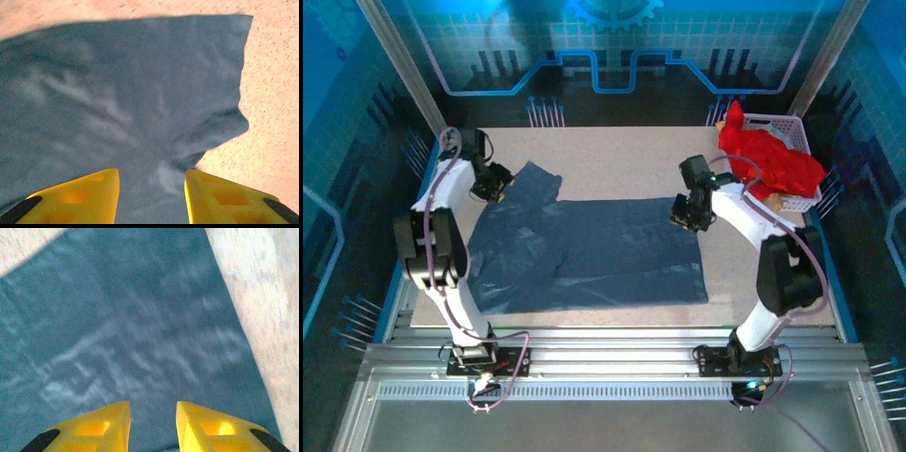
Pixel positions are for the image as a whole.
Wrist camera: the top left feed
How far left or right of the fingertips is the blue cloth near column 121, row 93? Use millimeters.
30 mm left or so.
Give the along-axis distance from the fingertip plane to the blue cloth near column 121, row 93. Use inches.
3.9 in from the fingertips.
